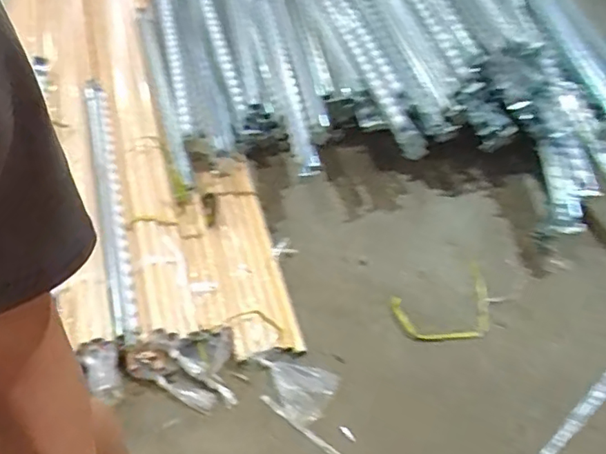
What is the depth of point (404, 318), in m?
1.370
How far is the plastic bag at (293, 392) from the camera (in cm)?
126.2
